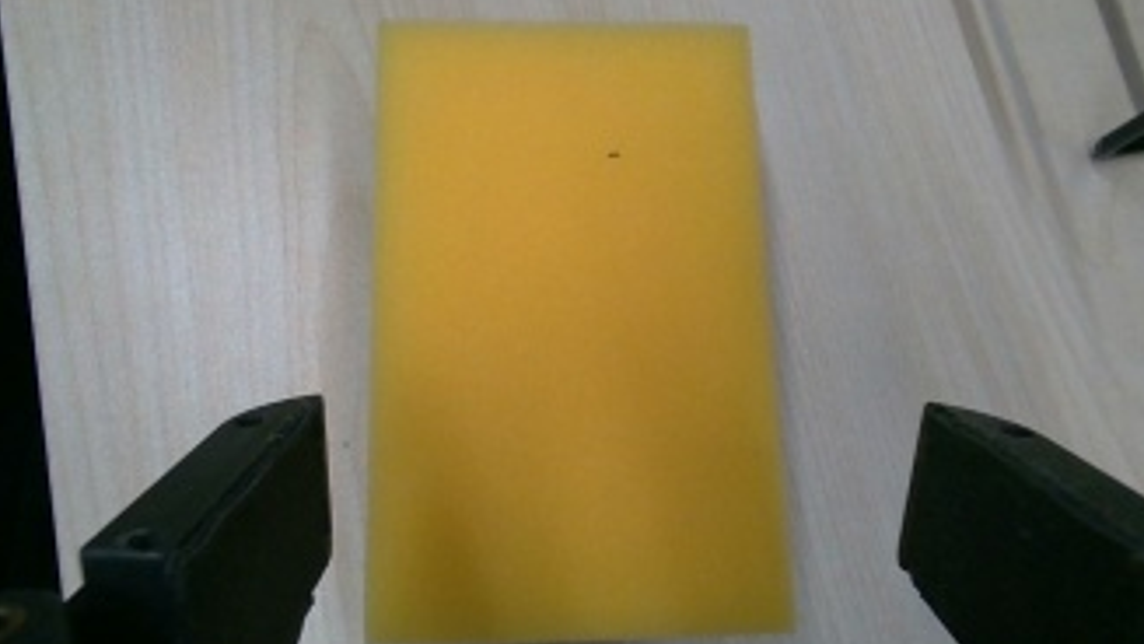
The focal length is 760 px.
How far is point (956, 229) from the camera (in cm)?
17.4
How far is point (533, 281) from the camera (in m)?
0.13
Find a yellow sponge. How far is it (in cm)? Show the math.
Position in the image: (575, 509)
Edges: (578, 29), (578, 638)
Size in pixels = 638 - 29 = 609 px
Actual size: about 10.7 cm
Depth = focal length * actual size / size in pixels = 760 * 10.7 / 609 = 13.4 cm
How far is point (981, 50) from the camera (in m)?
0.18
